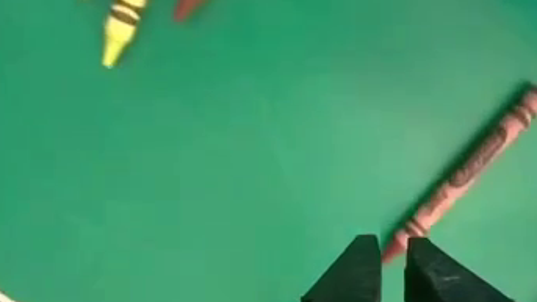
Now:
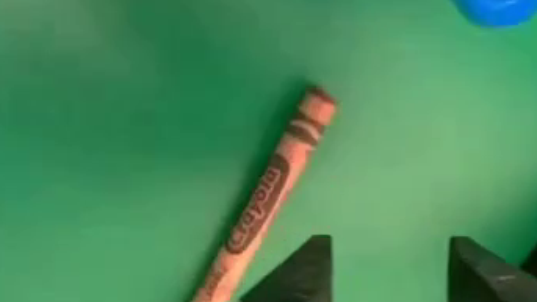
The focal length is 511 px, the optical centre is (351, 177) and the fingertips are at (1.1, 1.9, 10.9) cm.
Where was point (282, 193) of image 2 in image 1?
[496, 154]
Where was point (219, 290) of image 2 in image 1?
[438, 209]
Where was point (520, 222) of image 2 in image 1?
out of view
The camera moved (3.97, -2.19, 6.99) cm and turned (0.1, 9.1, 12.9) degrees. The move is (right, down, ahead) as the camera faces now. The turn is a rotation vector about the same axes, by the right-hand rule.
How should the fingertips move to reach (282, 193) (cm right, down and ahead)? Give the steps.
In image 1: (496, 154)
Lens distortion: small
With the camera's turn undone = (496, 154) rotated by (-0.1, -9.1, -12.9) degrees = (404, 134)
Parallax in x = 404 - 282 = 122 px
Pixels from centre = 404 - 351 = 53 px
Depth = (focal length * move right - pixels from centre * move ahead) / parallax = (511 * 3.97 - 53 * 6.99) / 122 = (2028.67 - 370.47) / 122 = 1658.2 / 122 = 13.6 cm
Right of the camera = (x - centre x) * depth / focal length = (282 - 351) * 13.6 / 511 = -1.8 cm
Down from the camera = (y - centre y) * depth / focal length = (193 - 177) * 13.6 / 511 = 0.4 cm
From the fingertips = (right, down, depth) - fingertips = (-1.8, 0.4, 13.6) - (1.1, 1.9, 10.9) = (-2.9, -1.5, 2.7) cm
Would the fingertips close on that exact spot? no
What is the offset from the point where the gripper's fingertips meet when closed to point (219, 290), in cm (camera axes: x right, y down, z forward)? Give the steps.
In image 1: (438, 209)
Lens distortion: small
With the camera's turn undone = (438, 209) rotated by (-0.1, -9.1, -12.9) degrees = (362, 198)
Parallax in x = 362 - 219 = 143 px
Pixels from centre = 362 - 351 = 11 px
Depth = (focal length * move right - pixels from centre * move ahead) / parallax = (511 * 3.97 - 11 * 6.99) / 143 = (2028.67 - 76.89) / 143 = 1951.78 / 143 = 13.6 cm
Right of the camera = (x - centre x) * depth / focal length = (219 - 351) * 13.6 / 511 = -3.5 cm
Down from the camera = (y - centre y) * depth / focal length = (290 - 177) * 13.6 / 511 = 3.0 cm
From the fingertips = (right, down, depth) - fingertips = (-3.5, 3.0, 13.6) - (1.1, 1.9, 10.9) = (-4.6, 1.1, 2.7) cm
Would the fingertips close on that exact spot? no
